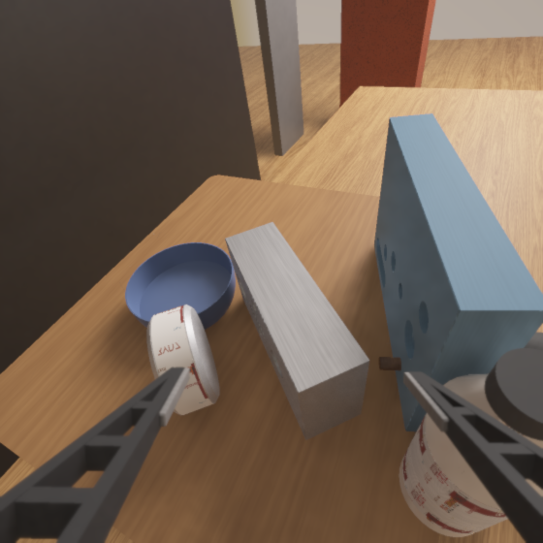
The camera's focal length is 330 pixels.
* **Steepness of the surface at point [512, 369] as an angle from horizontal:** 0 degrees
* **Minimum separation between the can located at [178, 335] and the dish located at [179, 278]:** 6 mm
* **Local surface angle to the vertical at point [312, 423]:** 0 degrees
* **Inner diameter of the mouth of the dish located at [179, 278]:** 116 mm
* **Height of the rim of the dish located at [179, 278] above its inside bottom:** 26 mm
